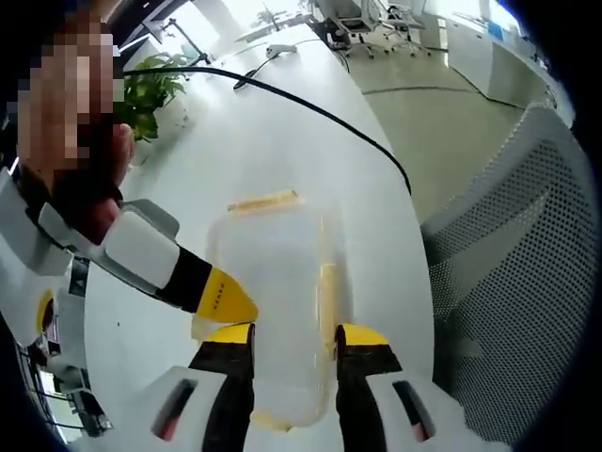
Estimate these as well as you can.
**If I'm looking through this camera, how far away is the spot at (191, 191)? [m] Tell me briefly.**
Looks like 0.335 meters.

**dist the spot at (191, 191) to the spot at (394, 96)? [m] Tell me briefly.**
Looks like 1.841 meters.

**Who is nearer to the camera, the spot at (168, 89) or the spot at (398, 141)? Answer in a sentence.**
The spot at (168, 89) is the nearer one.

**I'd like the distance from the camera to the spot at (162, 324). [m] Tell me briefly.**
Maybe 0.250 meters.

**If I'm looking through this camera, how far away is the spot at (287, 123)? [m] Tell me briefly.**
Maybe 0.309 meters.

